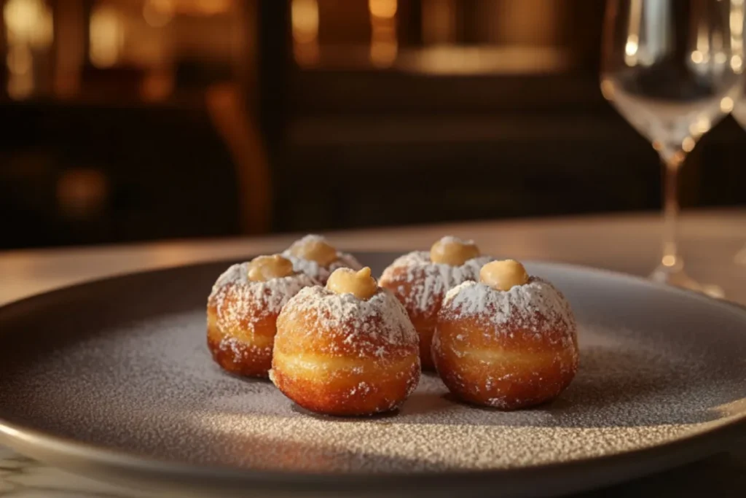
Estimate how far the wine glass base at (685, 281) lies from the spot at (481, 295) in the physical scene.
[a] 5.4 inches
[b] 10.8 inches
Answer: [b] 10.8 inches
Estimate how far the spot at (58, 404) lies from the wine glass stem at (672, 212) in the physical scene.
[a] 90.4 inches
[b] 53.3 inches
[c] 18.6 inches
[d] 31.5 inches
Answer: [c] 18.6 inches
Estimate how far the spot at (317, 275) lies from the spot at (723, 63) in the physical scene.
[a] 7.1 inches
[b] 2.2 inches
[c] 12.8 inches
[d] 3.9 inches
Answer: [c] 12.8 inches
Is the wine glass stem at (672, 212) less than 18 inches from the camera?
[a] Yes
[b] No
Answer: [b] No
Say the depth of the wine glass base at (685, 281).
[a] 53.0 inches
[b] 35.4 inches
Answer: [b] 35.4 inches
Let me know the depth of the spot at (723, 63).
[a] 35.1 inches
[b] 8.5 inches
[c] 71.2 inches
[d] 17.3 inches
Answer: [a] 35.1 inches
